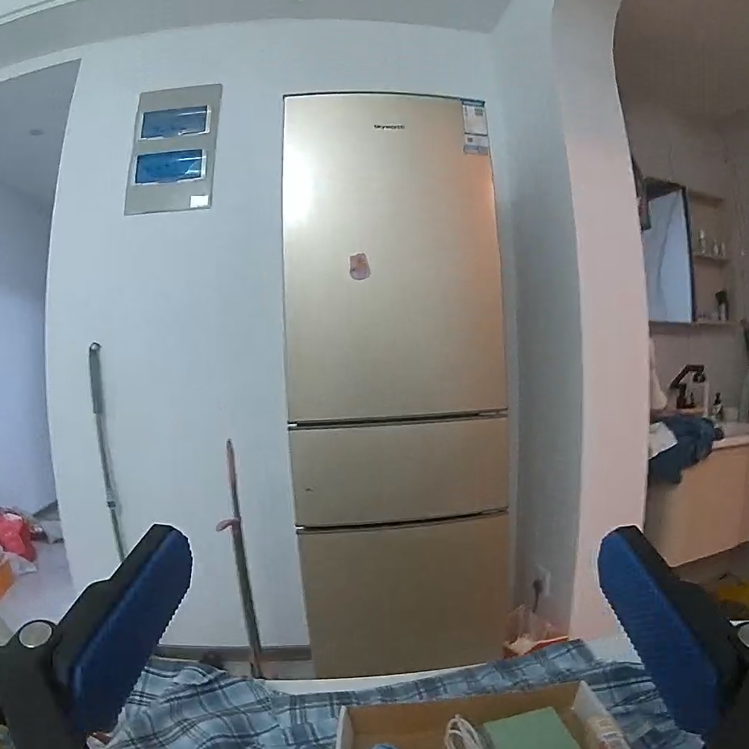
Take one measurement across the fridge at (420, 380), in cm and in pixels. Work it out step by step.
Physical span ≈ 51.7 cm
Opposite edges: (287, 387), (505, 377)
Span in pixels = √((505 − 287)² + (387 − 377)²) = 218 px
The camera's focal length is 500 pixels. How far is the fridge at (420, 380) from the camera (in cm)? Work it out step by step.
Distance = focal length × physical span / span in pixels = 500 × 51.7 / 218 = 118.6 cm
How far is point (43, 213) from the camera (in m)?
2.917
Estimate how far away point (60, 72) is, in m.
1.481
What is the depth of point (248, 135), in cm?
154.9
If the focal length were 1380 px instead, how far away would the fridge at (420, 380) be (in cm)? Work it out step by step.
Distance = focal length × physical span / span in pixels = 1380 × 51.7 / 218 = 327.3 cm
